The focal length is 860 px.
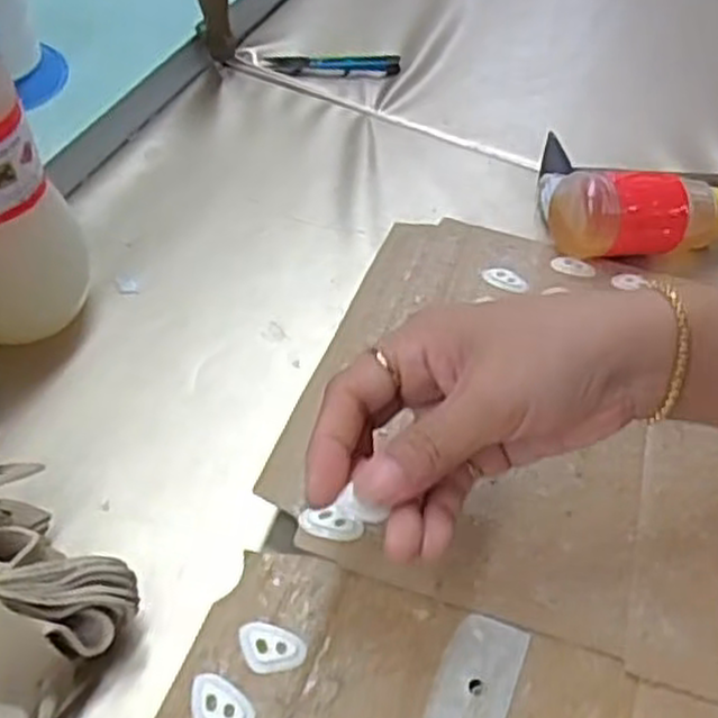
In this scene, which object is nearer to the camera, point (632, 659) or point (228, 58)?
point (632, 659)

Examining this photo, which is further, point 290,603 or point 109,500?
point 109,500

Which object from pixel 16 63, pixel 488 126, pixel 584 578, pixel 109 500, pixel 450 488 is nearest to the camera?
pixel 450 488

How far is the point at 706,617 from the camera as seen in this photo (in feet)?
1.150

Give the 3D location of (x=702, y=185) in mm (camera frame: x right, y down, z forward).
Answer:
(214, -107, 505)

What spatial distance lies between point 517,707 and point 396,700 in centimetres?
4.5

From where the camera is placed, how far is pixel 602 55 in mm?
659

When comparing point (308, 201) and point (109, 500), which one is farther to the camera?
point (308, 201)

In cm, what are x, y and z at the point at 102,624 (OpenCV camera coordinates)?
(-9.5, 9.8, 35.2)

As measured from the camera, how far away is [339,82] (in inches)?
23.86

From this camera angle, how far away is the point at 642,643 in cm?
34.3

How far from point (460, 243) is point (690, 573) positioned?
22.2cm

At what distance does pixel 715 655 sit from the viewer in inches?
13.46

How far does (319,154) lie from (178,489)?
0.810ft

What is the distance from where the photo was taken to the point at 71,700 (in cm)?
36.1

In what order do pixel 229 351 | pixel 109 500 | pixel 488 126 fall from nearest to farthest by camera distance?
1. pixel 109 500
2. pixel 229 351
3. pixel 488 126

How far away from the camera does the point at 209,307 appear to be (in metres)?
0.474

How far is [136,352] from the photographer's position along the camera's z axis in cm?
45.4

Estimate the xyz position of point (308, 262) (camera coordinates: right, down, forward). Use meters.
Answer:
(-0.028, -0.057, 0.501)

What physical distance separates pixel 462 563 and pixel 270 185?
27.7 centimetres

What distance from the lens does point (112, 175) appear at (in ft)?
1.734

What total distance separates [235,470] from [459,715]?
0.155m

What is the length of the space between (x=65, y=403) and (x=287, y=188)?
0.188 metres
